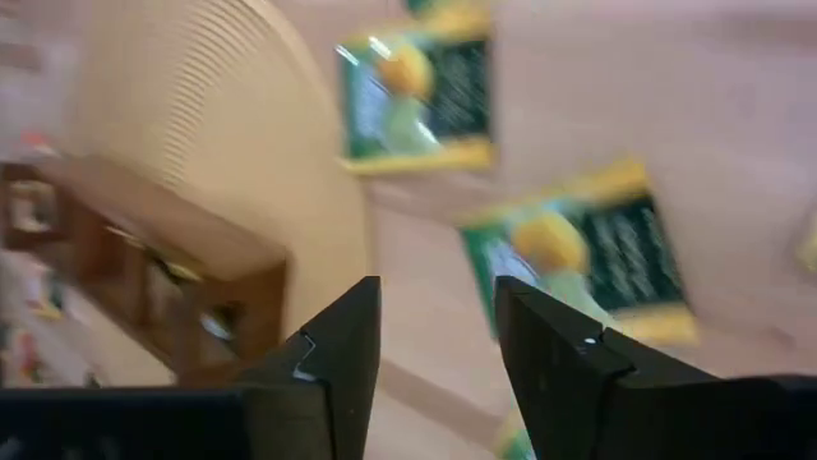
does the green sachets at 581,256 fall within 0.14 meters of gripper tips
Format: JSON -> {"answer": true}
